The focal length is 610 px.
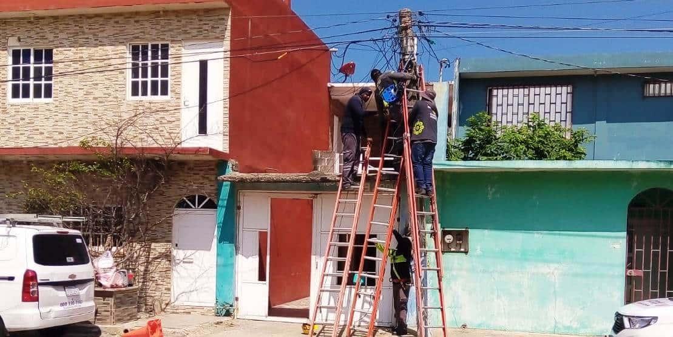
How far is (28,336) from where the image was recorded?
9.70m

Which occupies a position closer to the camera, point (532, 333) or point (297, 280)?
point (532, 333)

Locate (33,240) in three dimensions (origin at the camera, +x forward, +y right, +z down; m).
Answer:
(8.62, -4.27, 1.01)

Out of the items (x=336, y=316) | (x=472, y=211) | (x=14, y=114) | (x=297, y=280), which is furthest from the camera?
(x=297, y=280)

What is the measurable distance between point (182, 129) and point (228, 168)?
3.94 feet

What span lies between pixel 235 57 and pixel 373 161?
13.5ft

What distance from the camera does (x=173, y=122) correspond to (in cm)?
1202

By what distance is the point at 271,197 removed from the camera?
11.7 m

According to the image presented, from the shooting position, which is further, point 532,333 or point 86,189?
point 86,189

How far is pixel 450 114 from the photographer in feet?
49.8

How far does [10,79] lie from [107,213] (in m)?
3.67

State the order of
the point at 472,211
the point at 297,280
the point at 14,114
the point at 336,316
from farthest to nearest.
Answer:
the point at 297,280 > the point at 14,114 > the point at 472,211 > the point at 336,316

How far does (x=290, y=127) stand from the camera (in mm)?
15406

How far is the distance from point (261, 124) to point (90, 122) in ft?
11.6

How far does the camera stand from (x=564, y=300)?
1038 centimetres

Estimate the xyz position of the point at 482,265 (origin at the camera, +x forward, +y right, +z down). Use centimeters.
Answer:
(1067, 255, 168)

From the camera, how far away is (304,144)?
53.7 ft

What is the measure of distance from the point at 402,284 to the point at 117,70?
7111 mm

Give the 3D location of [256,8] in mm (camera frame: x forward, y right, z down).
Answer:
(13297, -1742, -3484)

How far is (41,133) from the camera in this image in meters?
12.6

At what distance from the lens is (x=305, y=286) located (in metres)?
15.9

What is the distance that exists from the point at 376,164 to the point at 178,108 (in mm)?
4593

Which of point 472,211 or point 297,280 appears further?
point 297,280
